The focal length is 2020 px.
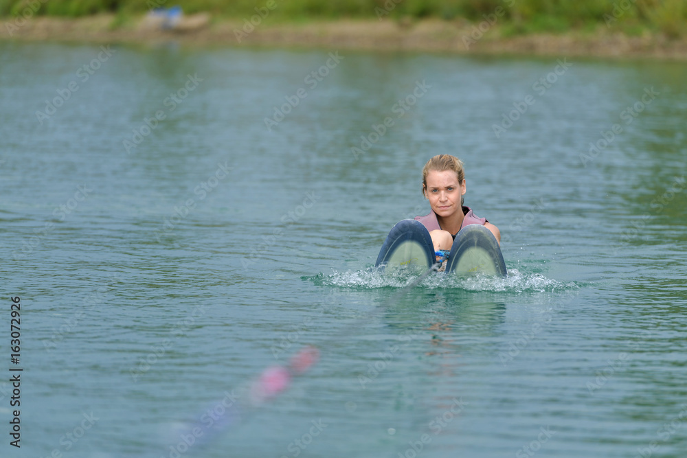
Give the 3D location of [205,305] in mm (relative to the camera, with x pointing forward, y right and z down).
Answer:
(18250, -1248, 694)

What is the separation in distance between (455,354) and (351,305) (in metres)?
3.02

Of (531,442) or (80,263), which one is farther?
(80,263)

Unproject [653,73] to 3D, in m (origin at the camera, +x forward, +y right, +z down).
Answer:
(78.50, 12.03, -6.02)

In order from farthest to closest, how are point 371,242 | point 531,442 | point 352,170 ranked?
point 352,170
point 371,242
point 531,442

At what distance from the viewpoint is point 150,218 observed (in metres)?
26.8

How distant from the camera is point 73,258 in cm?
2184

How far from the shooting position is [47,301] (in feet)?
60.1

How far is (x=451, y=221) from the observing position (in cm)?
2006

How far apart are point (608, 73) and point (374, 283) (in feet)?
199

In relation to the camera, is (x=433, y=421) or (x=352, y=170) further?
(x=352, y=170)

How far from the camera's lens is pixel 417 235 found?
18953 millimetres

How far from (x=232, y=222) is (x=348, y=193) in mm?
4767

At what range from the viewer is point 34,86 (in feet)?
211

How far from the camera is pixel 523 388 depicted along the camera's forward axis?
1417 cm

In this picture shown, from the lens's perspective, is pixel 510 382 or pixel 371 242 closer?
pixel 510 382

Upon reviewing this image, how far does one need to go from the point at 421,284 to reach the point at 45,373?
5.58 metres

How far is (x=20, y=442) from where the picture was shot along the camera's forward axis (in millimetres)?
12320

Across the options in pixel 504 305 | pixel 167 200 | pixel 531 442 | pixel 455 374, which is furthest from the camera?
pixel 167 200

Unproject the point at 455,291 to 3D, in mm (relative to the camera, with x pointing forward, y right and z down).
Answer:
(19109, 1061, 590)

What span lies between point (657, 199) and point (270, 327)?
15093mm

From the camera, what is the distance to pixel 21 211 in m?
27.1

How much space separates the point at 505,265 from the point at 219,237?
5641 millimetres
